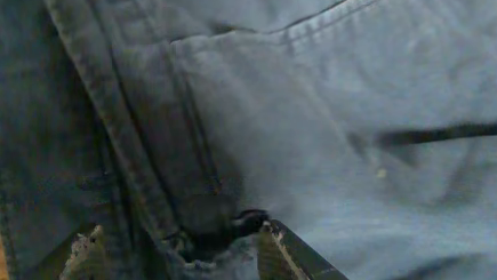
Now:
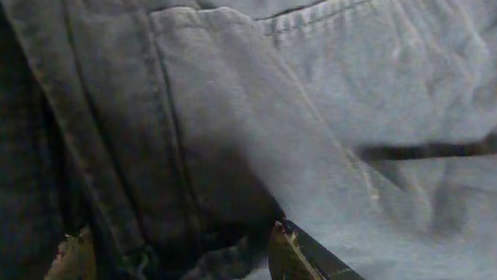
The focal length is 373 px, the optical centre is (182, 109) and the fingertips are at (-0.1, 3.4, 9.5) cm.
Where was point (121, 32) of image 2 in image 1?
[151, 57]
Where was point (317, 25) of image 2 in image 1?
[325, 31]
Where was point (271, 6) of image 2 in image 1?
[283, 18]
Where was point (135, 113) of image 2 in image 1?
[166, 119]
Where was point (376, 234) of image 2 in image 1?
[381, 209]
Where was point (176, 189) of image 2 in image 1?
[204, 181]
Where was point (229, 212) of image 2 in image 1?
[249, 198]
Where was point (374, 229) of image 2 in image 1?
[378, 204]
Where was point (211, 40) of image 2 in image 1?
[222, 59]
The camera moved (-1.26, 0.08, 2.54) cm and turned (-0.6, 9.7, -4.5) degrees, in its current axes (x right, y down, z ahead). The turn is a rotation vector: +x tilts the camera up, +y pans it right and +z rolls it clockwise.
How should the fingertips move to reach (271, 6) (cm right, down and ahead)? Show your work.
Same point in image 1: (283, 18)
Lens distortion: small
Without the rotation = (283, 18) rotated by (0.6, -9.7, 4.5) degrees = (225, 22)
Parallax in x = 225 - 271 = -46 px
Pixels from centre = 225 - 182 = 43 px
Depth = (focal length * move right - pixels from centre * move ahead) / parallax = (373 * (-1.26) - 43 * 2.54) / (-46) = (-469.98 - 109.22) / (-46) = -579.2 / (-46) = 12.6 cm
Right of the camera = (x - centre x) * depth / focal length = (271 - 182) * 12.6 / 373 = 3.0 cm
Down from the camera = (y - centre y) * depth / focal length = (6 - 109) * 12.6 / 373 = -3.5 cm
Offset = (right, down, depth) - fingertips = (3.0, -3.5, 12.6) - (-0.1, 3.4, 9.5) = (3.1, -6.9, 3.1) cm
Between the fingers? no
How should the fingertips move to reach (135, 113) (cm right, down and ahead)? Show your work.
Same point in image 1: (166, 119)
Lens distortion: small
Without the rotation = (166, 119) rotated by (0.6, -9.7, 4.5) degrees = (101, 111)
Parallax in x = 101 - 135 = -34 px
Pixels from centre = 101 - 182 = -81 px
Depth = (focal length * move right - pixels from centre * move ahead) / parallax = (373 * (-1.26) - (-81) * 2.54) / (-34) = (-469.98 - (-205.74)) / (-34) = -264.24 / (-34) = 7.8 cm
Right of the camera = (x - centre x) * depth / focal length = (135 - 182) * 7.8 / 373 = -1.0 cm
Down from the camera = (y - centre y) * depth / focal length = (113 - 109) * 7.8 / 373 = 0.1 cm
Offset = (right, down, depth) - fingertips = (-1.0, 0.1, 7.8) - (-0.1, 3.4, 9.5) = (-0.9, -3.3, -1.7) cm
Between the fingers? no
